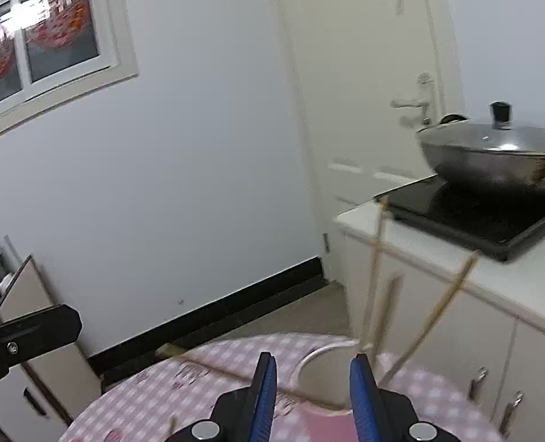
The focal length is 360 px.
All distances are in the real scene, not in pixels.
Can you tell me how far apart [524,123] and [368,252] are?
52.7 cm

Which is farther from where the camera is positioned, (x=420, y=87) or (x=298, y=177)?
(x=298, y=177)

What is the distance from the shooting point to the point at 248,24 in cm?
153.5

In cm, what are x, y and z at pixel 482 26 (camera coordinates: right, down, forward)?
(49.1, -50.9, 68.4)

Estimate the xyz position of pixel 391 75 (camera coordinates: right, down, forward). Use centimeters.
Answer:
(36.8, -48.4, 105.1)

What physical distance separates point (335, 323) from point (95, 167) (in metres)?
1.302

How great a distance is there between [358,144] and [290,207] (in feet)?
1.966

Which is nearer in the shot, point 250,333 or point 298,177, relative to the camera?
point 250,333

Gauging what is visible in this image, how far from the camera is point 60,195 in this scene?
1.402m

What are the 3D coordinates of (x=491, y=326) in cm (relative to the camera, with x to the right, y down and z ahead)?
(27.9, 12.8, 38.2)

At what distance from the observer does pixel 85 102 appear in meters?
1.364

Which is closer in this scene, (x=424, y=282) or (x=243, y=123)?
(x=424, y=282)

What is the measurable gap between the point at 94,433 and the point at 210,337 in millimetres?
1367

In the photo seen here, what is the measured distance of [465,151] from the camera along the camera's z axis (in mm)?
468

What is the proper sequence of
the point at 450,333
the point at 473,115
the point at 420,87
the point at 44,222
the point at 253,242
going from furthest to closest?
the point at 253,242
the point at 44,222
the point at 420,87
the point at 473,115
the point at 450,333

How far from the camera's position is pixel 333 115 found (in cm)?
144.3

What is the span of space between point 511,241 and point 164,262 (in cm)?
152.5

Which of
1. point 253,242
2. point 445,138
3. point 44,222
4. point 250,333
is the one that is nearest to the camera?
point 445,138

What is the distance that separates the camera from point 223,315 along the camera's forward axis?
1.827m

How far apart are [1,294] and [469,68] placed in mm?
1622

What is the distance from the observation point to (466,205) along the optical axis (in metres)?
0.521

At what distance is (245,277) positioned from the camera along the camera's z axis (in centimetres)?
184.9

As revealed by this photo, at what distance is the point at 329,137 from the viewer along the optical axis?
5.011 feet
